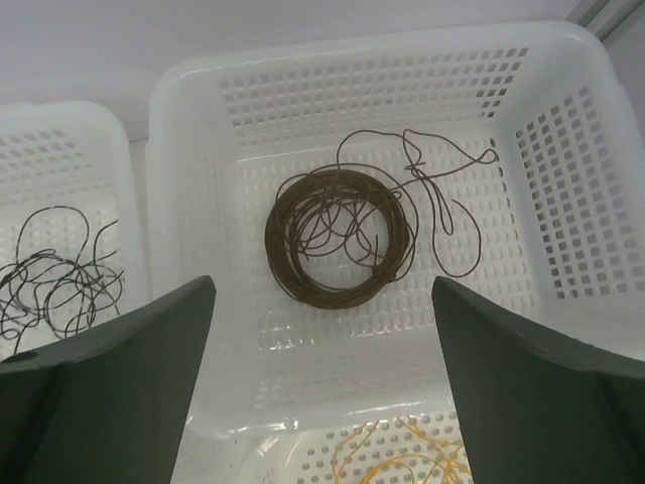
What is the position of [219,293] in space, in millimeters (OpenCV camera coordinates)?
(-83, 40, 311)

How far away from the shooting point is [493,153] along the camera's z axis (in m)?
0.399

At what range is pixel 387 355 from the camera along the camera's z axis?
1.106ft

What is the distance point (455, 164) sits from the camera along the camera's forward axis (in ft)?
1.295

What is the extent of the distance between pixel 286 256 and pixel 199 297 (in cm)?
22.4

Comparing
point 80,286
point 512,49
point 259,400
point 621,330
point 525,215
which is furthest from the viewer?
point 525,215

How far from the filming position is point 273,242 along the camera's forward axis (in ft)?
1.177

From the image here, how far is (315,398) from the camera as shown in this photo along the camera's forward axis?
0.851ft

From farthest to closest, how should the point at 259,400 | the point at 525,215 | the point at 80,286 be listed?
1. the point at 525,215
2. the point at 80,286
3. the point at 259,400

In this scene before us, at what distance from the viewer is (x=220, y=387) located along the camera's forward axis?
267 mm

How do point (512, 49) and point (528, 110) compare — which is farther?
point (528, 110)

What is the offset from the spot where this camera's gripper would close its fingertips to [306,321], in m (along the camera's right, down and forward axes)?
(-0.013, 0.051, 0.201)

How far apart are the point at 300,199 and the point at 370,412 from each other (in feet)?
0.656

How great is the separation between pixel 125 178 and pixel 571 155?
0.363 meters

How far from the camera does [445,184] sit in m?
0.389

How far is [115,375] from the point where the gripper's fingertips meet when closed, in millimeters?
81

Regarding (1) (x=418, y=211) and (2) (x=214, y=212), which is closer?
(2) (x=214, y=212)

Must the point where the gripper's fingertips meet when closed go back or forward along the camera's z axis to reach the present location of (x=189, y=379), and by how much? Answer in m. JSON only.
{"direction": "back", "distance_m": 0.025}

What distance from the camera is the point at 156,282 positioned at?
257mm

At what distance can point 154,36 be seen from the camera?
10.73 inches

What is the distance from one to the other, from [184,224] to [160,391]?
19.5 cm

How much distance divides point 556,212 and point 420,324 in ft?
0.530

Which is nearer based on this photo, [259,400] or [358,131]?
[259,400]

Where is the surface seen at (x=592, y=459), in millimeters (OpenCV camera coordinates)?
(44, 36, 63)

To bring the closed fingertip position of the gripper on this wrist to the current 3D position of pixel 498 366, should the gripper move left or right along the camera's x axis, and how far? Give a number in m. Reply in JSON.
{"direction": "right", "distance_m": 0.044}

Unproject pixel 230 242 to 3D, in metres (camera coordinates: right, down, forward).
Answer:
(-0.083, -0.002, 0.352)

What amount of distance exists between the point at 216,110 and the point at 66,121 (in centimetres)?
11.0
